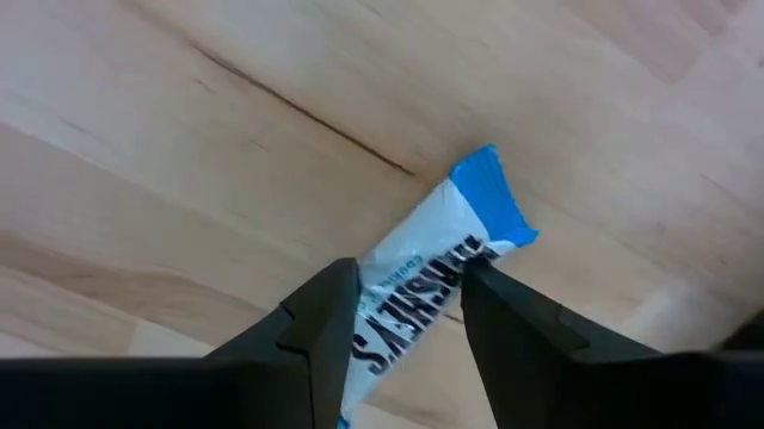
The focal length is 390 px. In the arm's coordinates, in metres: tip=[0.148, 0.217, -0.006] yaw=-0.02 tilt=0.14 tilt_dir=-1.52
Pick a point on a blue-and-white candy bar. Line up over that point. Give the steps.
Blue-and-white candy bar: at (436, 268)
Where the gripper would land: (417, 278)
Gap right in the picture ~ 0.004 m
Gap up in the picture ~ 0.009 m
Picture right, in the arm's axes = (cos(yaw), sin(yaw)) = (cos(-0.02), sin(-0.02)) = (1.000, -0.020)
Picture up, in the arm's axes = (-sin(yaw), cos(yaw)) = (0.020, 1.000)
Move = gap right * picture right + gap up * picture up = 0.004 * (1.000, -0.020) + 0.009 * (0.020, 1.000) = (0.004, 0.009) m
New position = tip + move = (0.148, 0.217) + (0.004, 0.009) = (0.152, 0.226) m
Length of the move = sqrt(0.004**2 + 0.009**2) = 0.010 m
Lined up before moving (within 0.02 m)? 0.010 < 0.02, so yes
